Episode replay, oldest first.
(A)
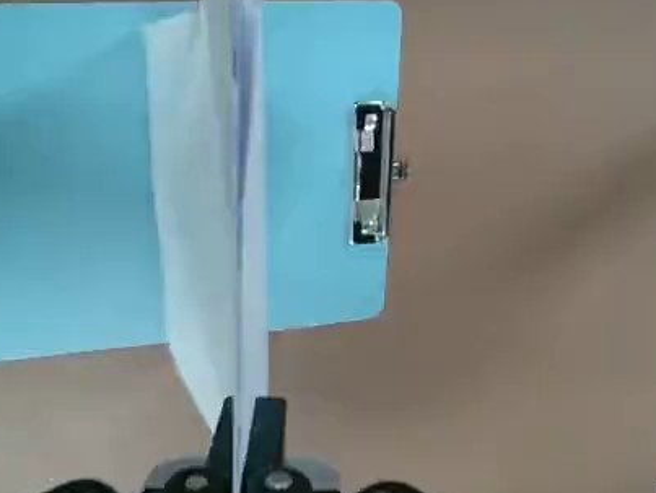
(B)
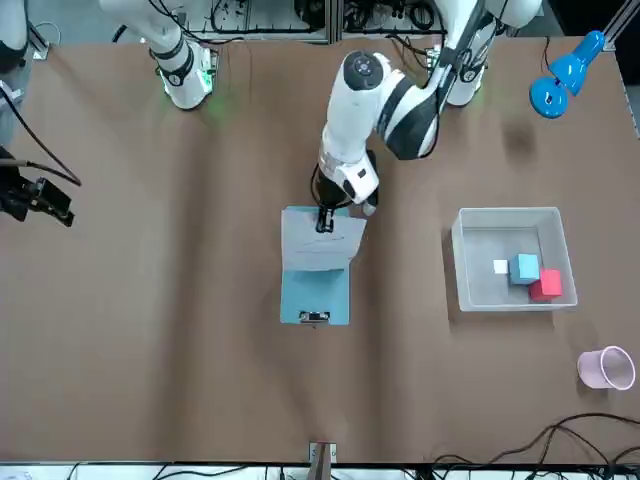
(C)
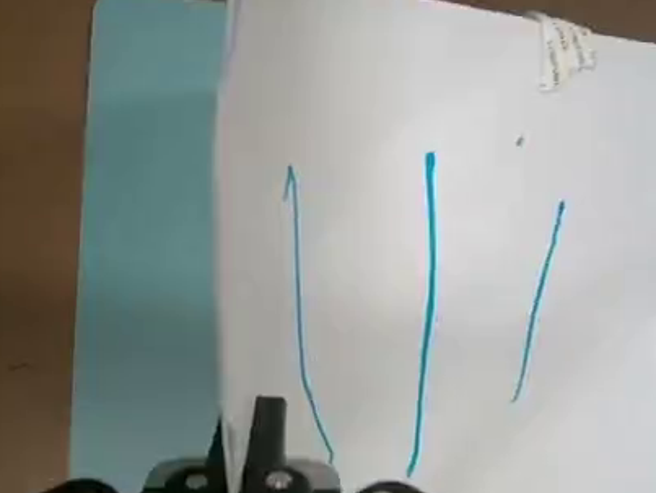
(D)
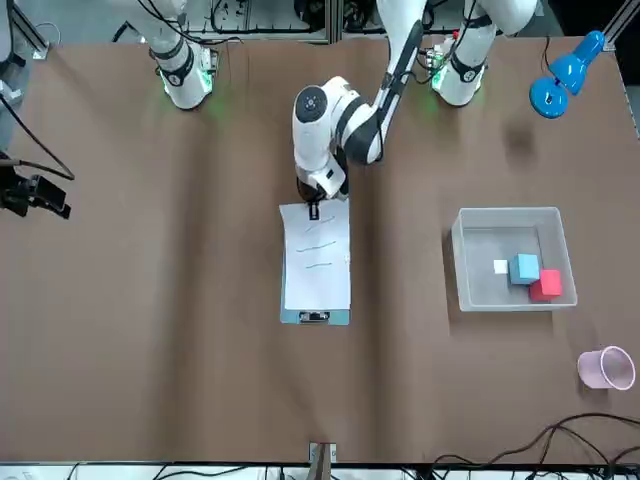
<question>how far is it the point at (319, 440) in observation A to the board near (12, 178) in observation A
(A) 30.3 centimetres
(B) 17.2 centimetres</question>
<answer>A</answer>
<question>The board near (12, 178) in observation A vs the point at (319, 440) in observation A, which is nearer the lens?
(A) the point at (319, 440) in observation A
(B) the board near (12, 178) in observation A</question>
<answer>B</answer>
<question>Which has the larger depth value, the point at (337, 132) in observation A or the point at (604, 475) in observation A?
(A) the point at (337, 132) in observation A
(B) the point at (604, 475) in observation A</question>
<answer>B</answer>
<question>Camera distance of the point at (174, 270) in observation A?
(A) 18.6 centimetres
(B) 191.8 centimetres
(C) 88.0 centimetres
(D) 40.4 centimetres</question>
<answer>D</answer>
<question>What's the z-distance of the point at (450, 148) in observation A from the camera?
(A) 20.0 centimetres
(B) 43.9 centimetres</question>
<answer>B</answer>
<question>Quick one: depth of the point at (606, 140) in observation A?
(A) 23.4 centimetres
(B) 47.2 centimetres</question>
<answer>B</answer>
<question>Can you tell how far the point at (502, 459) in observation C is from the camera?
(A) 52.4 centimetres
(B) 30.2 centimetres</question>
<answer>B</answer>
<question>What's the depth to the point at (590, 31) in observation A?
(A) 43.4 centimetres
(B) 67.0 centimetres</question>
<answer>A</answer>
